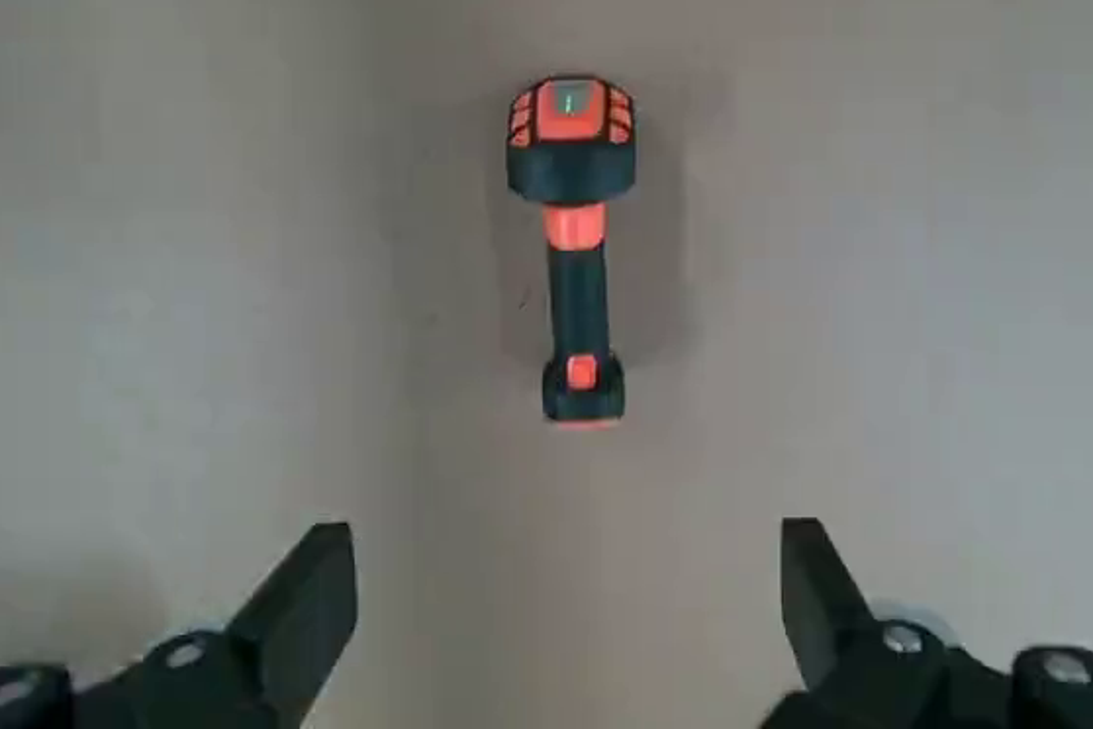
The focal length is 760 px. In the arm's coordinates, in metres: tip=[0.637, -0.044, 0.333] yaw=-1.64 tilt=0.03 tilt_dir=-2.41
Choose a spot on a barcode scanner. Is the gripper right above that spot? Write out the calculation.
Barcode scanner: pixel (570, 253)
Going straight down, the gripper lands at: (590, 297)
Gap right in the picture ≈ -0.010 m
Gap up in the picture ≈ 0.025 m
Picture right, in the arm's axes = (cos(yaw), sin(yaw)) = (cos(-1.64), sin(-1.64)) = (-0.069, -0.998)
Picture up, in the arm's axes = (-sin(yaw), cos(yaw)) = (0.998, -0.069)
Move = gap right × picture right + gap up × picture up = -0.010 × (-0.069, -0.998) + 0.025 × (0.998, -0.069) = (0.026, 0.008) m
Goal = tip + move = (0.637, -0.044) + (0.026, 0.008) = (0.663, -0.036) m
Length of the move = √(0.026² + 0.008²) = 0.027 m
Lined up (within 0.02 m)? 0.027 ≥ 0.02, so no
